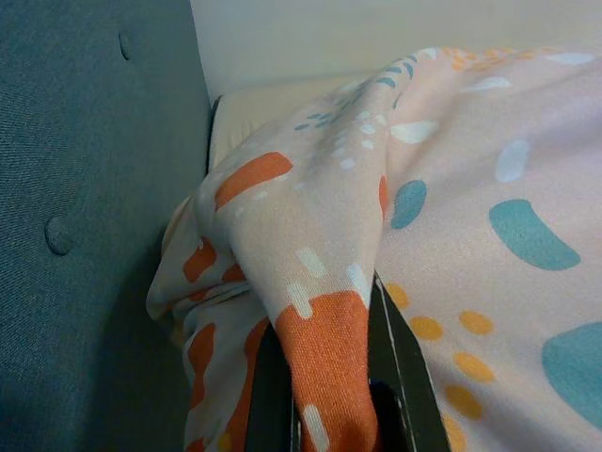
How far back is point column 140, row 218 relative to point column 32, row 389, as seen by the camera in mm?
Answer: 154 mm.
